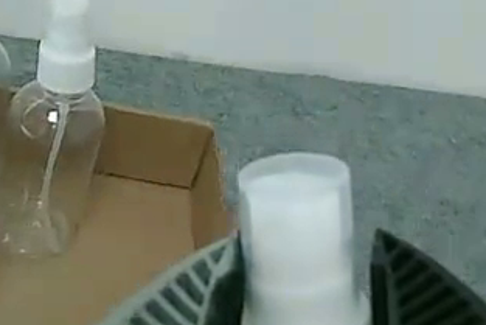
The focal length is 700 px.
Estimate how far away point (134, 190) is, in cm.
42.3
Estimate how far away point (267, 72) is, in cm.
56.9
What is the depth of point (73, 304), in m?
0.36
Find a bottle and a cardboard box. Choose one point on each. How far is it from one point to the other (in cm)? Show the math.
Bottle: pixel (56, 112), depth ≈ 32.9 cm
Cardboard box: pixel (157, 210), depth ≈ 41.8 cm
Offset across the image ≈ 6.0 cm
Depth offset = 41.8 - 32.9 = 8.9 cm
Straight-line distance = sqrt(offset across the image^2 + depth offset^2) = sqrt(6.0^2 + 8.9^2) = 10.7 cm
